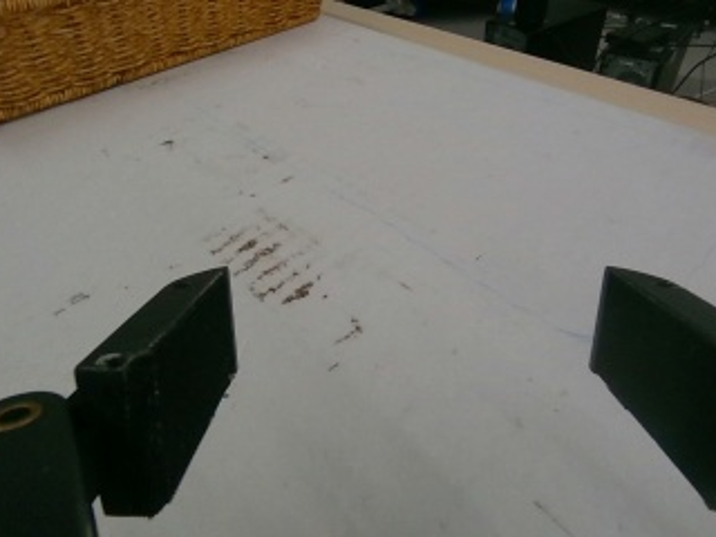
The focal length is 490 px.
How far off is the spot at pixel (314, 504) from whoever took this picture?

around 15.2 centimetres

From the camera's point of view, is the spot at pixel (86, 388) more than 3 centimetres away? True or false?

true

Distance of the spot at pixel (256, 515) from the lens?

around 15.1 centimetres

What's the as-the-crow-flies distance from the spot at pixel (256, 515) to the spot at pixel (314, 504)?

around 1.8 centimetres

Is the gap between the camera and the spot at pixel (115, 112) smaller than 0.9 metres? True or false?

true

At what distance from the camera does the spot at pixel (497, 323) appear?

around 20.0 centimetres

